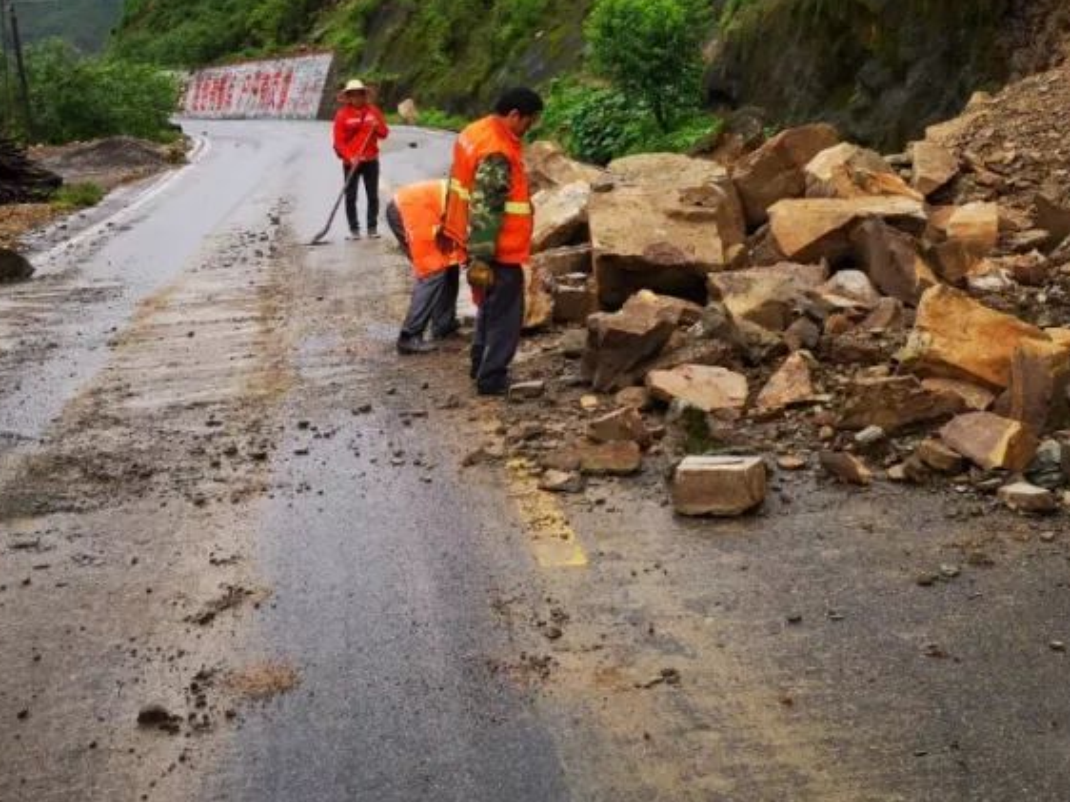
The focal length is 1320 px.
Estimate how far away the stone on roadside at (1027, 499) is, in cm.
487.5
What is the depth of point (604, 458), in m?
5.543
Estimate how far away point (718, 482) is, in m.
4.969
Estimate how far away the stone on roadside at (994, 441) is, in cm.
519.9
